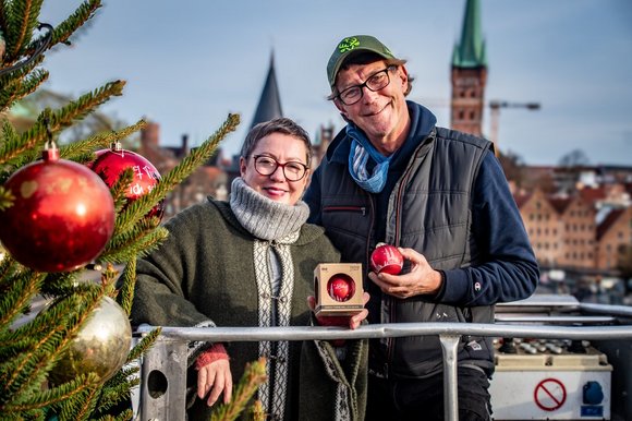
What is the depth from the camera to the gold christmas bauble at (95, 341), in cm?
169.5
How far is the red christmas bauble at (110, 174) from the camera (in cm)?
228.3
